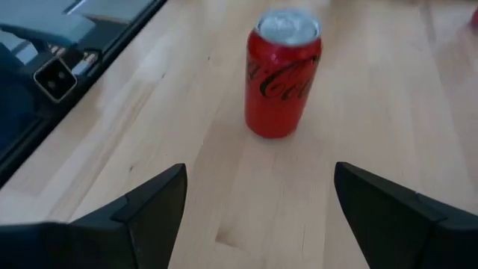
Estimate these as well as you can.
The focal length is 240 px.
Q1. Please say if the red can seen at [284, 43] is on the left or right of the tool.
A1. Right, that's it.

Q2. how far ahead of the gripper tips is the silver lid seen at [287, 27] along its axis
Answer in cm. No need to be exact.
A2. 11 cm along the approach axis.

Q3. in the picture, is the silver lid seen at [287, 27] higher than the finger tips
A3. Yes.

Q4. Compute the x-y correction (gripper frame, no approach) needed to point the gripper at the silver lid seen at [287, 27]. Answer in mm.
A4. Move 29 mm to the right and 68 mm up.

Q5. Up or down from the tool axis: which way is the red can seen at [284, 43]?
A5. In the gripper's own frame, pointing straight at the red can seen at [284, 43] requires the gripper to move up.

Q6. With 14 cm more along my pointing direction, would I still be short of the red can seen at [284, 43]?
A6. no

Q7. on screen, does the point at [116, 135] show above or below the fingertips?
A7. In the shot, the point at [116, 135] is above the fingertips.

